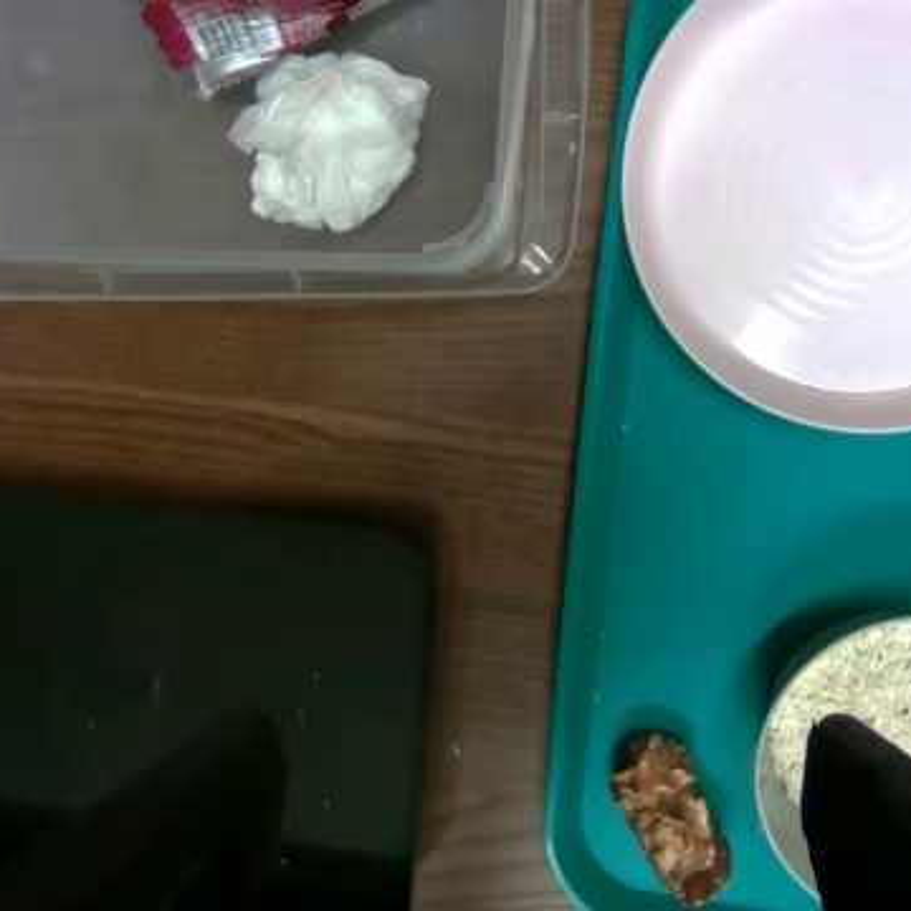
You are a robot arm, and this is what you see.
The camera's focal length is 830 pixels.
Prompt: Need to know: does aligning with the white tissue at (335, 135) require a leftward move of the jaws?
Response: yep

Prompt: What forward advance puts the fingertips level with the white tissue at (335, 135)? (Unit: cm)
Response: 25.1 centimetres in the pointing direction.

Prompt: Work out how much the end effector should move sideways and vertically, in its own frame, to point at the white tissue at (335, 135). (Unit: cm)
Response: Shift 7.7 centimetres left and 4.6 centimetres up.

